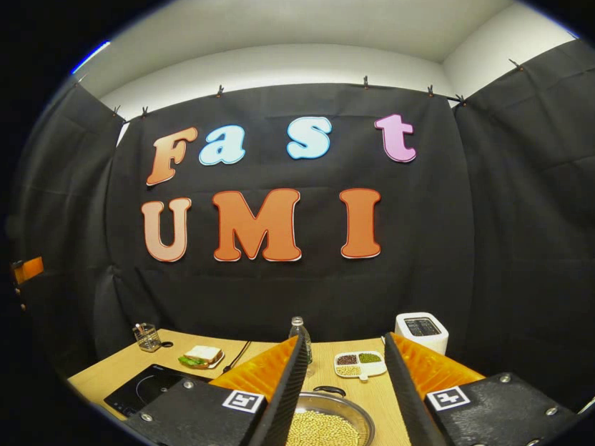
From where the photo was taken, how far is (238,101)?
987mm

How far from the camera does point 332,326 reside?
809mm

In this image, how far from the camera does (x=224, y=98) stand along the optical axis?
1.00 metres

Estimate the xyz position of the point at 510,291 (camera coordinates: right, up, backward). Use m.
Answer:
(0.772, -0.282, -0.536)

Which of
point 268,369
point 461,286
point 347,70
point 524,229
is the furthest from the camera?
point 347,70

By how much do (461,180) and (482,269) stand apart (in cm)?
46.5

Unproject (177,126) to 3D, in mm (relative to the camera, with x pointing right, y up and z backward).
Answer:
(-661, 572, -999)

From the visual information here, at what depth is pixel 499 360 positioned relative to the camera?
18.33 inches

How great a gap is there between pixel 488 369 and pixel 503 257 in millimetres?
557

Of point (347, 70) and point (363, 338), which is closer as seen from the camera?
point (363, 338)

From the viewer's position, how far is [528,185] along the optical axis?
506mm

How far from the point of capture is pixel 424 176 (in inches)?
33.30

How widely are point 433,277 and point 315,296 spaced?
0.49m

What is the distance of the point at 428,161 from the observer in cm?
85.5

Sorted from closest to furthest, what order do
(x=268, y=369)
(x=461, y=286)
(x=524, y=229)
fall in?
(x=268, y=369) < (x=524, y=229) < (x=461, y=286)

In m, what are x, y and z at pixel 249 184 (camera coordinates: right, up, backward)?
(-0.196, 0.175, -0.892)

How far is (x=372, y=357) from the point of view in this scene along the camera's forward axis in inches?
20.88

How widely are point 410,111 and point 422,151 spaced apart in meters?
0.27

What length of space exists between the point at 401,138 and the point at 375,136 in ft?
0.39

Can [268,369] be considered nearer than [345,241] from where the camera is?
Yes

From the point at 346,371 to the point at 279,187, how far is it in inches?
29.20

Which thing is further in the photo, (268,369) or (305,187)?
(305,187)

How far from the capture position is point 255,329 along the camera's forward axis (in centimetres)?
83.2
